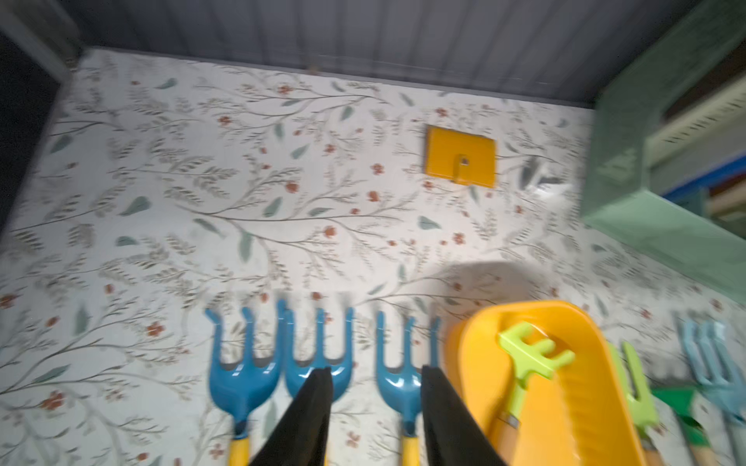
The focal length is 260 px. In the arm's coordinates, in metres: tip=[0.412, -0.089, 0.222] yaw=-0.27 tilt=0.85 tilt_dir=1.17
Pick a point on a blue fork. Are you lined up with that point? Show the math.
Blue fork: pixel (242, 387)
Going straight down, the gripper lands at: (344, 353)
Error right in the picture ≈ -0.101 m
Error up in the picture ≈ -0.028 m
Picture right, in the arm's axes = (cos(yaw), sin(yaw)) = (cos(-0.27), sin(-0.27)) = (0.964, -0.267)
Picture up, in the arm's axes = (-sin(yaw), cos(yaw)) = (0.267, 0.964)
Move = error right · picture right + error up · picture up = -0.101 · (0.964, -0.267) + (-0.028) · (0.267, 0.964) = (-0.105, 0.000) m
Target = tip + move = (0.412, -0.089) + (-0.105, 0.000) = (0.307, -0.089) m
Length of the move = √((-0.105)² + 0.000²) = 0.105 m
Lined up (within 0.02 m)? 0.105 ≥ 0.02, so no
